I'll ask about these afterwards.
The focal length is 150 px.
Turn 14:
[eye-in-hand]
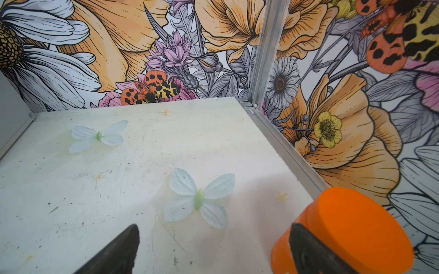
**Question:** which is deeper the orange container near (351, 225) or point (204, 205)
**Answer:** Point (204, 205).

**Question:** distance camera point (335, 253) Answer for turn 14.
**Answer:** 3.6 inches.

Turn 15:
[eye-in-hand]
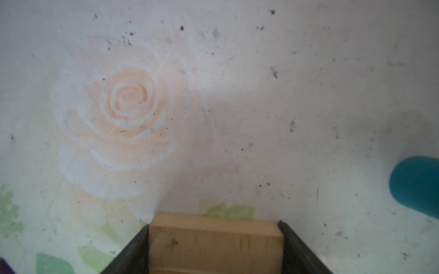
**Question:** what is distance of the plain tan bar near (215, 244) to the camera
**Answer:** 3.3 inches.

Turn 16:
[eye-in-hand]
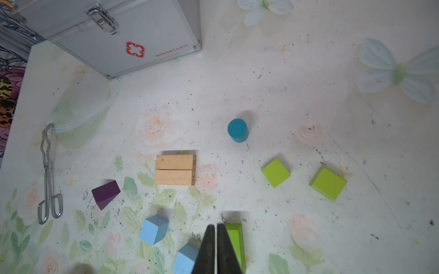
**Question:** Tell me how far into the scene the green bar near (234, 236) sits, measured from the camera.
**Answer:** 8.3 inches.

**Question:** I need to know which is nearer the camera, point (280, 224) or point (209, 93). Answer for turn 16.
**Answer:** Point (280, 224).

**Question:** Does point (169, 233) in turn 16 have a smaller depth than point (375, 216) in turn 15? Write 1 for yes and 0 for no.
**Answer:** 0

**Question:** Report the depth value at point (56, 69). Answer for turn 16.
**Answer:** 18.2 inches.

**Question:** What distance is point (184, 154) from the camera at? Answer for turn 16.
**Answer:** 10.7 inches.

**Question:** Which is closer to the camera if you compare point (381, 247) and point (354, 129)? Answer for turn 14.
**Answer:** Point (381, 247).

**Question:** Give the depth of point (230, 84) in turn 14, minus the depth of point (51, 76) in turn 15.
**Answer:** 14.5 inches.

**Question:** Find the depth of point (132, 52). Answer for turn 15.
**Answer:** 3.6 inches.

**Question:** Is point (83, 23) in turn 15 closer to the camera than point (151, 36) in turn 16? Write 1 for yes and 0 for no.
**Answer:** 1

